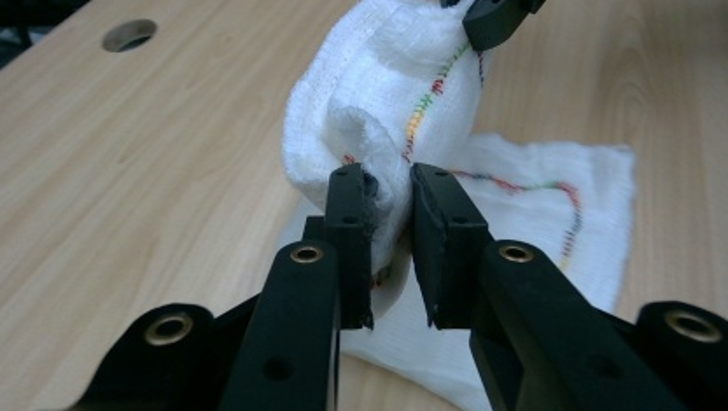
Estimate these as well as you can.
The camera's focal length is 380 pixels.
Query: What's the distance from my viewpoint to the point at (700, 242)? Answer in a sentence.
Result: I'd estimate 18.3cm.
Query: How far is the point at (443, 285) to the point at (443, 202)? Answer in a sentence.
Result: It's about 1.9cm.
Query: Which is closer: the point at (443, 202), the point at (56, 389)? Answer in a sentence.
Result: The point at (443, 202) sits closer.
